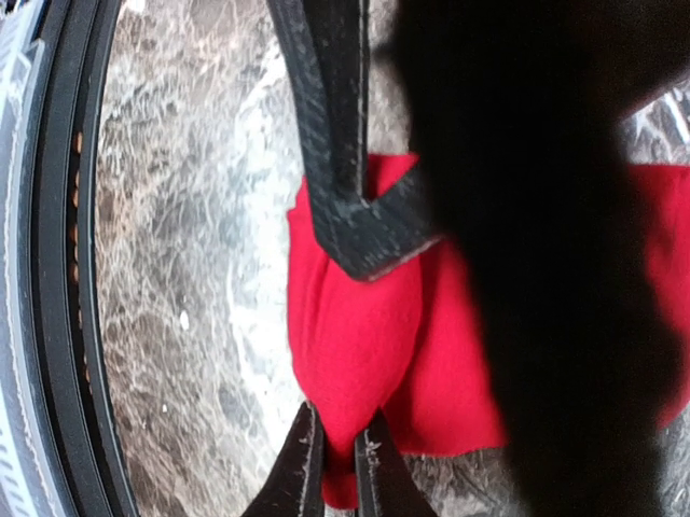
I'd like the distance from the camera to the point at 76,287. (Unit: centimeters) 11.7 cm.
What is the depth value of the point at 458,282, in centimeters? 8.6 cm.
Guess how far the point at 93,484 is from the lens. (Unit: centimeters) 12.4 cm.
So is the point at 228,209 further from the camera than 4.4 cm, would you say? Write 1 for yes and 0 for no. 1
